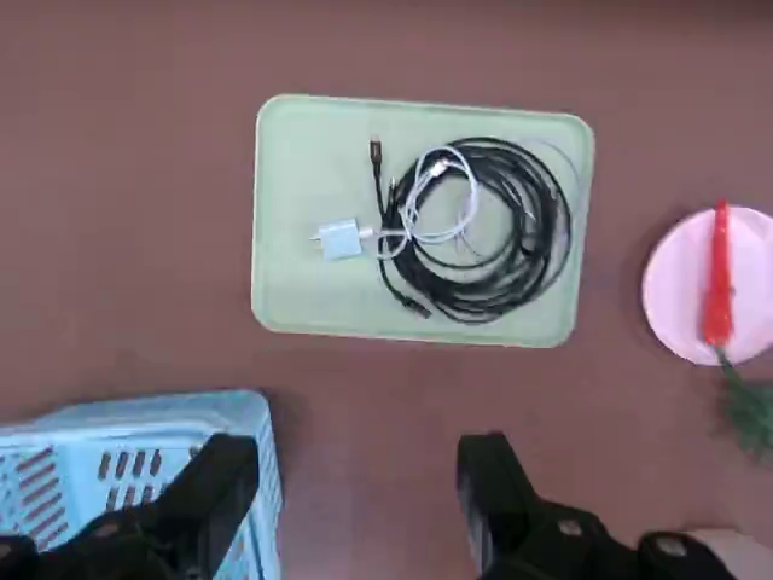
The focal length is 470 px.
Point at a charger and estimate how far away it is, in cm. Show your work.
Position in the image: (341, 238)
Endpoints: (320, 243), (373, 232)
Span in the image = sqrt((373 - 320)^2 + (243 - 232)^2) = 54 px
Actual span ≈ 6.3 cm
Distance = focal length * actual span / span in the image = 470 * 6.3 / 54 = 54.8 cm
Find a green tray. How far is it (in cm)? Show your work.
Position in the image: (320, 303)
Endpoints: (254, 211), (585, 233)
Span in the image = sqrt((585 - 254)^2 + (233 - 211)^2) = 332 px
Actual span ≈ 38.3 cm
Distance = focal length * actual span / span in the image = 470 * 38.3 / 332 = 54.2 cm
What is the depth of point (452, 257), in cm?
54.6
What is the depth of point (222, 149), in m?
0.529
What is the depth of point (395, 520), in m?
0.588
